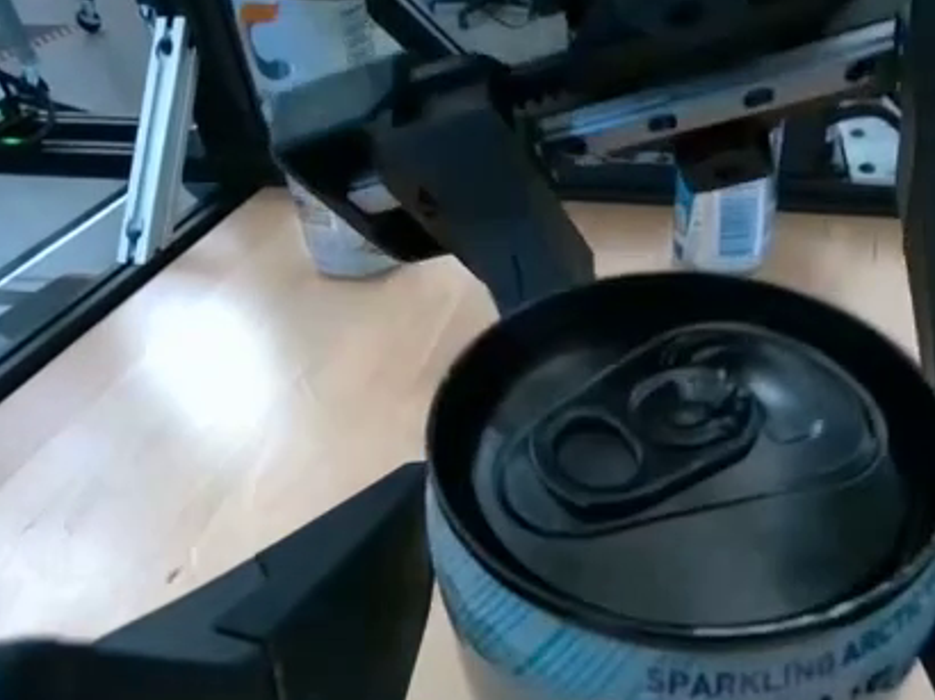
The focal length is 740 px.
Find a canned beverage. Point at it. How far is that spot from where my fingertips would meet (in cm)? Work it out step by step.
Where the fingertips would meet: pixel (652, 495), depth ~ 10.9 cm
Canned beverage: pixel (724, 235), depth ~ 37.0 cm
Forward = object depth - fingertip depth = 37.0 - 10.9 = 26.1 cm
Right of the fingertips ~ 6.1 cm
Down from the fingertips ~ -8.5 cm
Distance = sqrt(forward**2 + right**2 + down**2) = sqrt(26.1**2 + 6.1**2 + (-8.5)**2) = 28.1 cm
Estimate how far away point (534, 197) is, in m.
0.142
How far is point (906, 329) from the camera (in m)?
0.343
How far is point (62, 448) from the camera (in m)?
0.307
